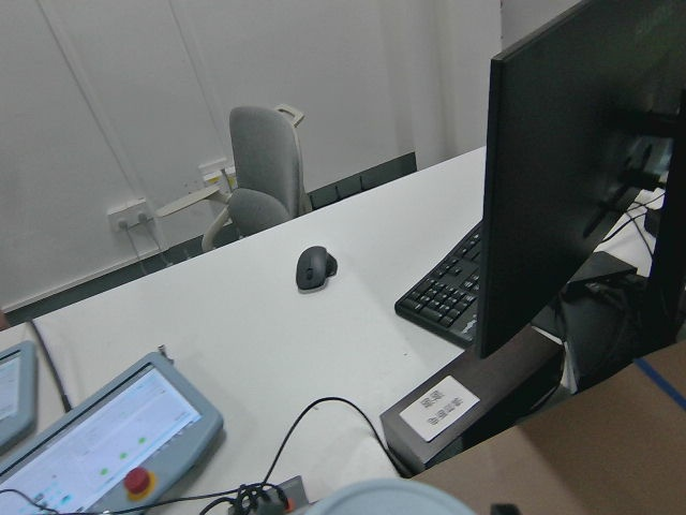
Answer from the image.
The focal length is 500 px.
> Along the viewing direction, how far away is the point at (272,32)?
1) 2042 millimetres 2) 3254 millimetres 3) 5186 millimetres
1
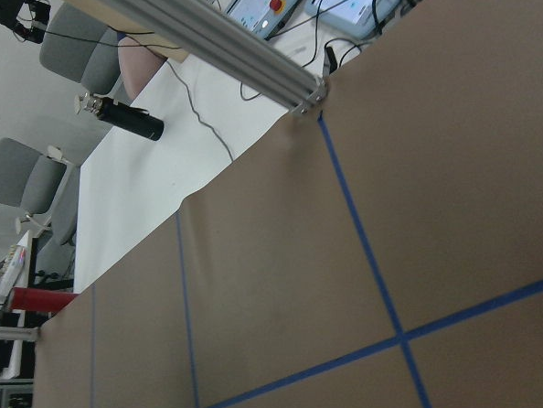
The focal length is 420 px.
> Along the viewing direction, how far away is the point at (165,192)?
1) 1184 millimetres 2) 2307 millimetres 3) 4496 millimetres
1
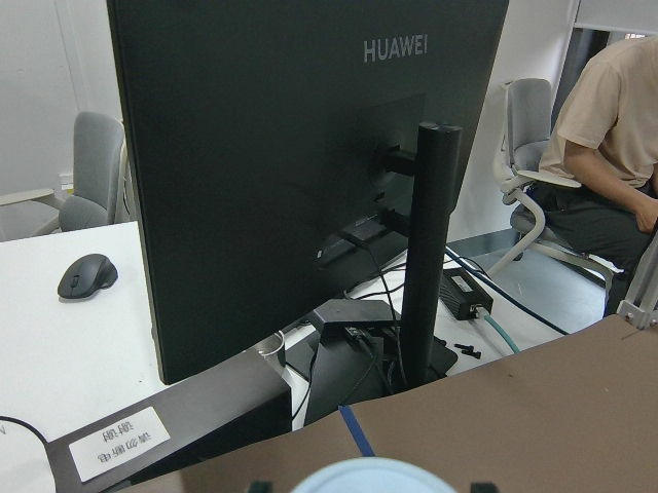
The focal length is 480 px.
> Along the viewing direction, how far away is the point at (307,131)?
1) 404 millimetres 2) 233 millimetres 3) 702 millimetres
1
